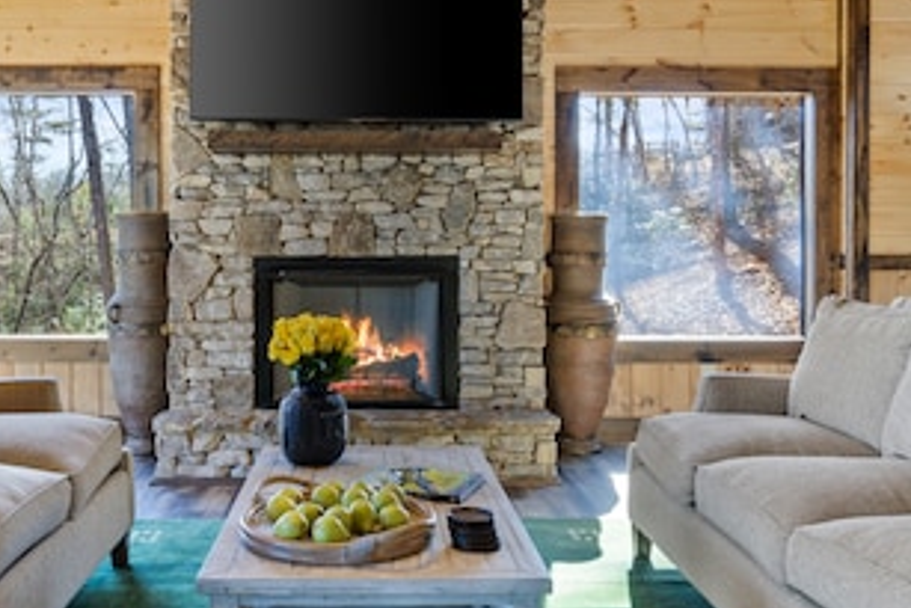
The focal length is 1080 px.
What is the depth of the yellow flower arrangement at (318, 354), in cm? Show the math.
Opposite edges: (267, 349), (359, 349)
True span ≈ 24.5 cm
Apparent span = 359 − 267 = 92 px
Depth = focal length × true span ÷ apparent span = 1080 × 24.5 ÷ 92 = 287.6 cm
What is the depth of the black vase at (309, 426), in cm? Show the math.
Opposite edges: (313, 384), (313, 468)
True span ≈ 23.0 cm
Apparent span = 468 − 384 = 84 px
Depth = focal length × true span ÷ apparent span = 1080 × 23.0 ÷ 84 = 295.7 cm
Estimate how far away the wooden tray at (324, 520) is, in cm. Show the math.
Opposite edges: (240, 518), (434, 526)
True span ≈ 37.9 cm
Apparent span = √((434 − 240)² + (526 − 518)²) = 194 px
Depth = focal length × true span ÷ apparent span = 1080 × 37.9 ÷ 194 = 211.0 cm
